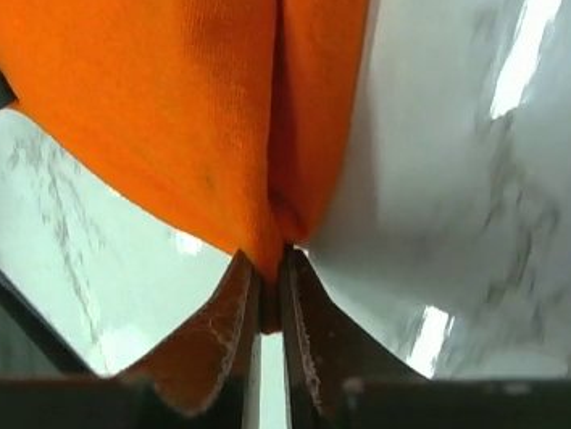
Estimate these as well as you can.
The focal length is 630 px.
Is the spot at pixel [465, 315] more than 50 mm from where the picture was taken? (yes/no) Yes
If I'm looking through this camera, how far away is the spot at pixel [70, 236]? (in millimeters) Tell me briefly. Depth: 256 mm.
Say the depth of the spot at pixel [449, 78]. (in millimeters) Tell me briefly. I'd say 107 mm.
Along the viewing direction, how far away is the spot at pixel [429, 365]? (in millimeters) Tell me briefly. It's 140 mm away.
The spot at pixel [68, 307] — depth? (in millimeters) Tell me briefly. I'd say 293 mm.
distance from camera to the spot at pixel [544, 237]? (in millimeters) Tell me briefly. 107 mm.
